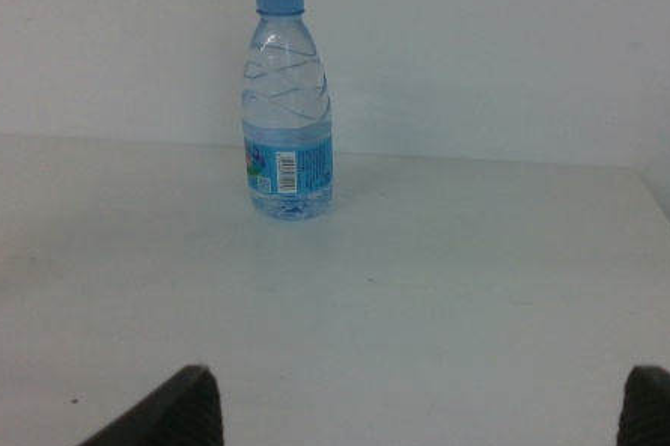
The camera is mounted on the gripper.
the bottle seen at (x=286, y=106) left/right from fingers (centimetres): left 8.0
forward gap from fingertips along the gripper's pointing direction to the bottle seen at (x=286, y=106) (centimetres): 38.2
